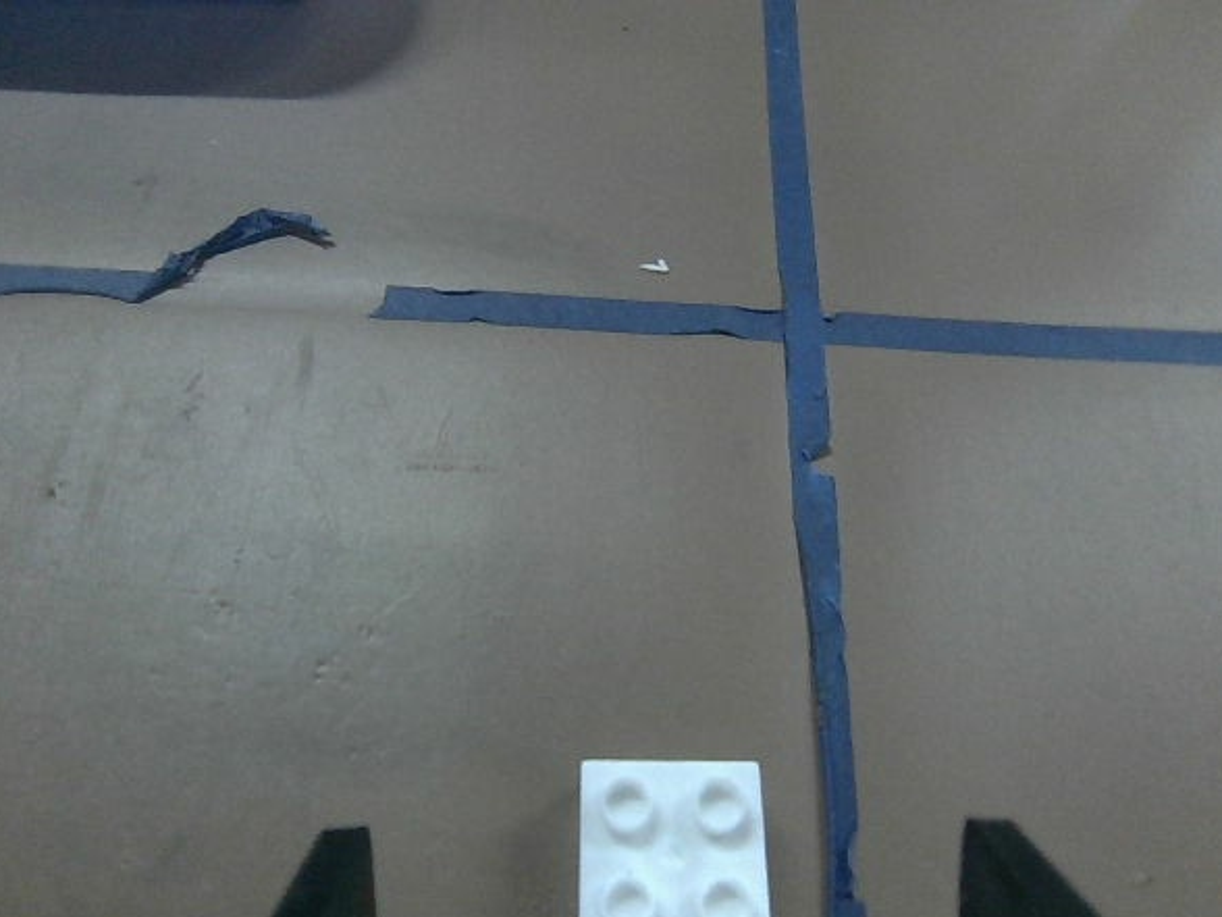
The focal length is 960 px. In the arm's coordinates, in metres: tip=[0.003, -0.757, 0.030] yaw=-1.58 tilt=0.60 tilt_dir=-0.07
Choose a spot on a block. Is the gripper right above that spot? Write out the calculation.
Block: at (676, 855)
Where the gripper would land: (661, 856)
Offset right in the picture ≈ 0.002 m
Offset up in the picture ≈ 0.001 m
Picture right, in the arm's axes = (cos(yaw), sin(yaw)) = (cos(-1.58), sin(-1.58)) = (-0.009, -1.000)
Picture up, in the arm's axes = (-sin(yaw), cos(yaw)) = (1.000, -0.009)
Move = offset right × picture right + offset up × picture up = 0.002 × (-0.009, -1.000) + 0.001 × (1.000, -0.009) = (0.001, -0.002) m
Goal = tip + move = (0.003, -0.757) + (0.001, -0.002) = (0.004, -0.759) m
Length of the move = √(0.001² + (-0.002)²) = 0.002 m
Lined up (within 0.02 m)? 0.002 < 0.02, so yes
